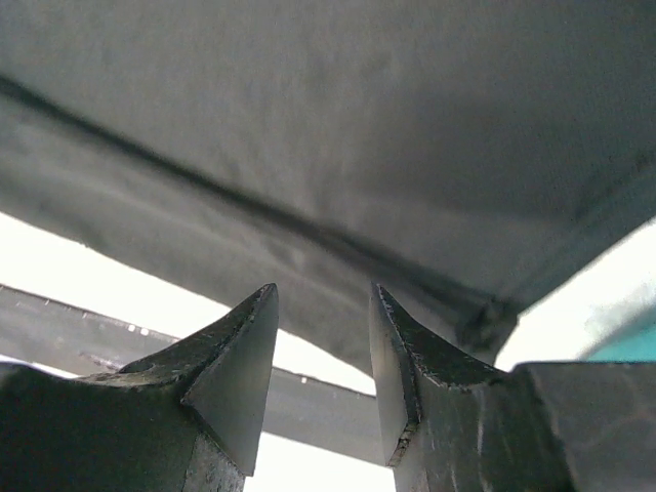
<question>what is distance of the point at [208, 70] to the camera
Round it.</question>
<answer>6 inches</answer>
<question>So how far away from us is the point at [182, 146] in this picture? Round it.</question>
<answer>7 inches</answer>
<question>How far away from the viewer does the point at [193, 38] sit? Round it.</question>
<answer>6 inches</answer>
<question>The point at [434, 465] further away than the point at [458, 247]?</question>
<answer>no</answer>
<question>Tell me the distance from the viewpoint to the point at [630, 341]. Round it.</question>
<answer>8 inches</answer>
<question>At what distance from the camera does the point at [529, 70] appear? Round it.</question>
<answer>5 inches</answer>
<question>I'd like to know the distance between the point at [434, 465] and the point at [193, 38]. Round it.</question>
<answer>6 inches</answer>
